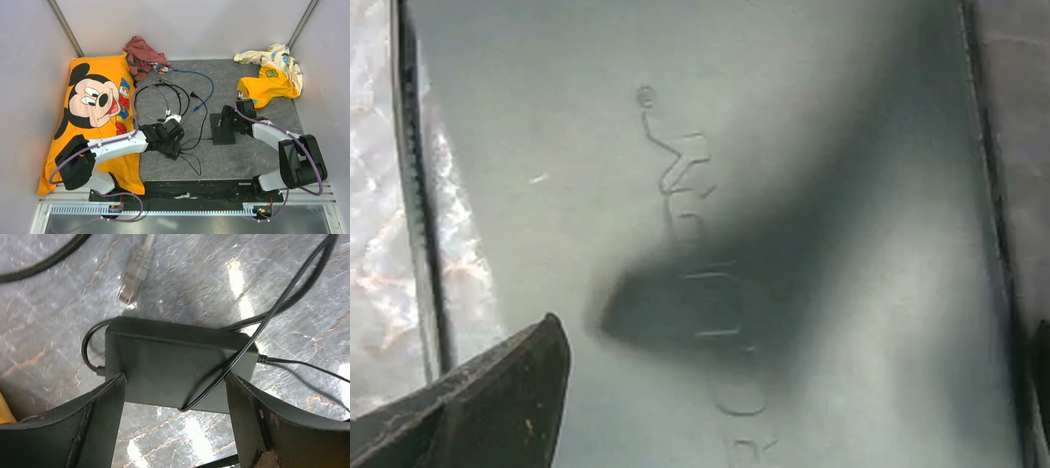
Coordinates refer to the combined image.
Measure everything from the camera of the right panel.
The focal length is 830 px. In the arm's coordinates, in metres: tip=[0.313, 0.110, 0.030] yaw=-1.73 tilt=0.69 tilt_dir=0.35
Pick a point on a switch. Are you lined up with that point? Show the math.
Switch: pixel (748, 333)
Where the gripper would land if it went straight down: (799, 345)
Offset right in the picture ≈ -0.008 m
Offset up in the picture ≈ 0.002 m
Picture right, in the arm's axes = (cos(yaw), sin(yaw)) = (cos(-1.73), sin(-1.73)) = (-0.159, -0.987)
Picture up, in the arm's axes = (-sin(yaw), cos(yaw)) = (0.987, -0.159)
Move = offset right × picture right + offset up × picture up = -0.008 × (-0.159, -0.987) + 0.002 × (0.987, -0.159) = (0.003, 0.008) m
Goal = tip + move = (0.313, 0.110) + (0.003, 0.008) = (0.316, 0.118) m
Distance to move = √(0.003² + 0.008²) = 0.009 m
Lined up (within 0.02 m)? 0.009 < 0.02, so yes
